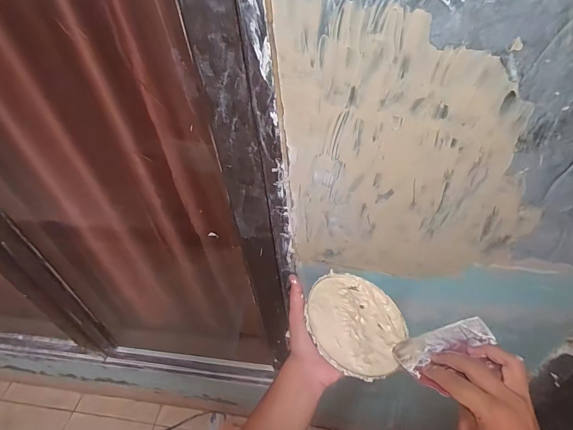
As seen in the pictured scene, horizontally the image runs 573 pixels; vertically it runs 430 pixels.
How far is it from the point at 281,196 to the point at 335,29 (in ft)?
0.890

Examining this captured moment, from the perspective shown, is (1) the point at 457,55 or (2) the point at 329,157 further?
(2) the point at 329,157

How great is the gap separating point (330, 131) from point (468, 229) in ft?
0.961

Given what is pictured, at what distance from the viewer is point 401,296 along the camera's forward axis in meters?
0.737

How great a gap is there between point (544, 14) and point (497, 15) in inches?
1.75

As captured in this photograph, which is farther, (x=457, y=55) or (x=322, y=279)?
(x=322, y=279)

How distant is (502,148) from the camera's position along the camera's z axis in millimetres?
453

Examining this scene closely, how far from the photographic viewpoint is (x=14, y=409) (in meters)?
1.456

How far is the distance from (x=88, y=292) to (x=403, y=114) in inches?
42.61

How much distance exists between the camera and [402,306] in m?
0.745

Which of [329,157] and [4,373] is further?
[4,373]

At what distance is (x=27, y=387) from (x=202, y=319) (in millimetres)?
911

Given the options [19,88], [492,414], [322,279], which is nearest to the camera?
[492,414]

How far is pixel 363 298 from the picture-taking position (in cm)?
50.1

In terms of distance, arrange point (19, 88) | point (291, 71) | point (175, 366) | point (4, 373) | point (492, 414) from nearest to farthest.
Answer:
1. point (492, 414)
2. point (291, 71)
3. point (19, 88)
4. point (175, 366)
5. point (4, 373)

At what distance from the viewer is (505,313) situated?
27.54 inches

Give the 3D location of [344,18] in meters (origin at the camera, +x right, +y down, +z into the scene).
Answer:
(0.066, -0.224, 0.380)

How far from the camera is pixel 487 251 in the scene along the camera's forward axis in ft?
1.914

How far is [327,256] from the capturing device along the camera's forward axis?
655mm

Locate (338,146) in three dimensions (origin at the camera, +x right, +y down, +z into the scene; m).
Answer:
(0.077, -0.101, 0.494)

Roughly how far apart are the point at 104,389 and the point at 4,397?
47.3 centimetres

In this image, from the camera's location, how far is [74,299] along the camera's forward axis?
103.5cm

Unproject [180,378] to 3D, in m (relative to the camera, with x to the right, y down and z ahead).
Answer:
(-0.397, 0.613, 1.248)
